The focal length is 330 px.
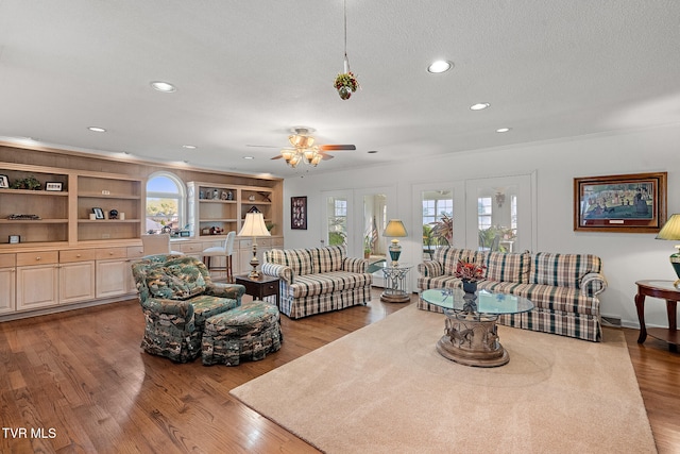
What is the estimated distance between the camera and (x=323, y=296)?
15.3 feet

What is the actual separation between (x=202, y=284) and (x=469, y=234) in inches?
160

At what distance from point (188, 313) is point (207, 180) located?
4.75 meters

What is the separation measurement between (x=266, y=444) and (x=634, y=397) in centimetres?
264

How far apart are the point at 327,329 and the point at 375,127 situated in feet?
8.11

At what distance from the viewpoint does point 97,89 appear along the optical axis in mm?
2770

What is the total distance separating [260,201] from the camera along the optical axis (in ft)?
26.9

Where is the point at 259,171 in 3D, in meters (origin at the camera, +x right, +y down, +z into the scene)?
(-1.81, -1.25, 7.50)

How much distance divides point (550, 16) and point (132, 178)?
20.0 ft

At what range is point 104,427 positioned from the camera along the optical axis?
2.12 meters

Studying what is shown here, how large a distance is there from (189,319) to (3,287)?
10.6 ft

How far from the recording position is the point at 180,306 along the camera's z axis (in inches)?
118

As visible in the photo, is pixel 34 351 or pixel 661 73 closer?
pixel 661 73

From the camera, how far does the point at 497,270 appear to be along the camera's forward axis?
4.63 m

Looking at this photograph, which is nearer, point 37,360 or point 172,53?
point 172,53

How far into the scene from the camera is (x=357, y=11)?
68.0 inches

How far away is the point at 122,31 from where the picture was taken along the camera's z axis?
1910 millimetres

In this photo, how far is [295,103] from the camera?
3.08m

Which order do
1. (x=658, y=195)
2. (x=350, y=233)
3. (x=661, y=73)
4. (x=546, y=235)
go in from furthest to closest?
(x=350, y=233) > (x=546, y=235) > (x=658, y=195) > (x=661, y=73)

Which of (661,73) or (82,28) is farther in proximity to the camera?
(661,73)

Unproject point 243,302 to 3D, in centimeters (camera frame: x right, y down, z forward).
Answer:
(-157, 123, 541)

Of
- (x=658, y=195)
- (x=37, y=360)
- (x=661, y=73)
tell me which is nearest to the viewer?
(x=661, y=73)

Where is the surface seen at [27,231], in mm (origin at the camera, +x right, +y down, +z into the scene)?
(-4666, 63, 4945)
